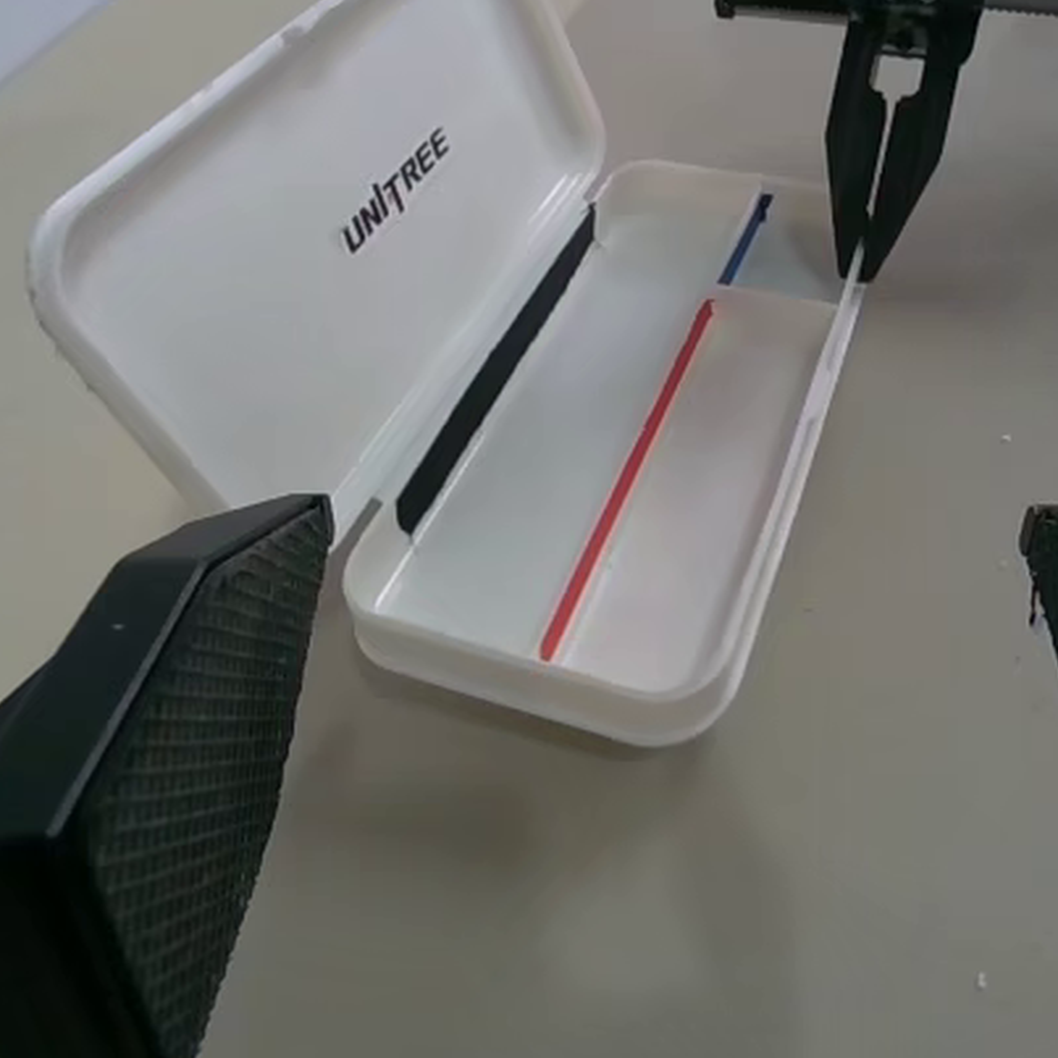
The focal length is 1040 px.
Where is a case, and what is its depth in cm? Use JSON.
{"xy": [358, 284], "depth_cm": 25.6}
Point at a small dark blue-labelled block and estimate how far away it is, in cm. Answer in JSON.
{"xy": [95, 770], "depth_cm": 5.9}
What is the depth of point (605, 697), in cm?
22.3
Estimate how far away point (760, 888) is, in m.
0.19
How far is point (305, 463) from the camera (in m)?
0.24
